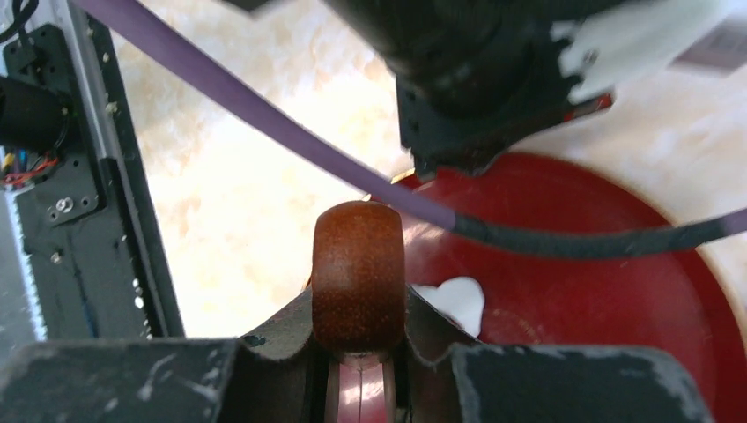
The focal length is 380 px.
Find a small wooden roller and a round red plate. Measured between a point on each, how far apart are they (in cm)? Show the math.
Small wooden roller: at (358, 291), depth ~ 7.2 cm
Round red plate: at (641, 301), depth ~ 26.4 cm
Offset in the image plane ~ 19.6 cm
Depth offset = 26.4 - 7.2 = 19.2 cm
Distance = sqrt(offset in the image plane**2 + depth offset**2) = sqrt(19.6**2 + 19.2**2) = 27.4 cm
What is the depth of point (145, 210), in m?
0.363
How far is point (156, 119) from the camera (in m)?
0.360
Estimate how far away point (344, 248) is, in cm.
7.2
